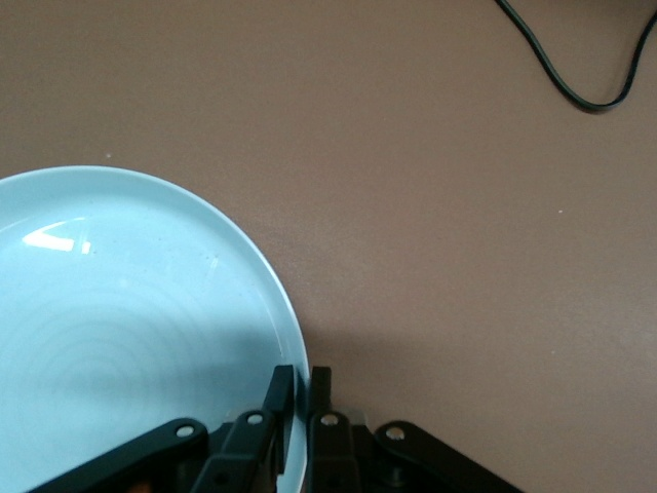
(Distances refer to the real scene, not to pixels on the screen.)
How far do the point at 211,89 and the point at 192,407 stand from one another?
0.15 meters

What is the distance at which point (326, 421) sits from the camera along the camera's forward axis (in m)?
0.12

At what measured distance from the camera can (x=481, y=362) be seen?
8.10 inches

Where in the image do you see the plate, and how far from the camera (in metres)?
(134, 329), 0.173 metres

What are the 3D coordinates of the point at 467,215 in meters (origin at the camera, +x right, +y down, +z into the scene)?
(0.074, -0.018, 0.216)

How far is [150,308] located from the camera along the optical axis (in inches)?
6.83

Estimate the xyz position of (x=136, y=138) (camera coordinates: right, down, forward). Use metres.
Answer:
(-0.096, -0.054, 0.194)

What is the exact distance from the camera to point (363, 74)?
21.9 cm

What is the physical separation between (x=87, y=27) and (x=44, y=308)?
0.14 metres

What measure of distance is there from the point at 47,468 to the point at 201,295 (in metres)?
0.10

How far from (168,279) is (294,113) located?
10.6cm

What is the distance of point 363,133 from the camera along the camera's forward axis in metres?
0.21

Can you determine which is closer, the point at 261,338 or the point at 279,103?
the point at 261,338

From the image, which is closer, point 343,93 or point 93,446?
point 93,446

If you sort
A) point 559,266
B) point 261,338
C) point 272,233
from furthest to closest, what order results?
point 559,266
point 272,233
point 261,338

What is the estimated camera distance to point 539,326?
8.42 inches

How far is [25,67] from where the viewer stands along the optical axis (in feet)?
0.63

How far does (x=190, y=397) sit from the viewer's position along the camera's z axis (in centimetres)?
17.5
